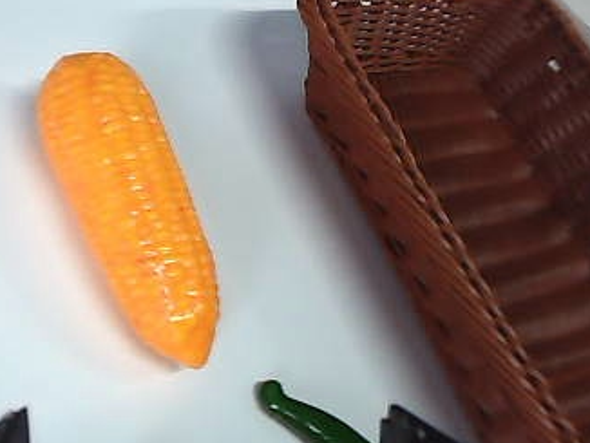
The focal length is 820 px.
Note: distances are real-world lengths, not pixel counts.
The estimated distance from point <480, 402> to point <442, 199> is 133 mm.
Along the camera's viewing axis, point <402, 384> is 389 mm out.
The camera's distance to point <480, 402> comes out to 342 mm.
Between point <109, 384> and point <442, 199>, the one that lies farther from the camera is point <442, 199>.
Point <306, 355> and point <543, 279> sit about 143 mm from each other.
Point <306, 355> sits 369 mm from the camera.
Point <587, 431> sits 399 mm from the camera.
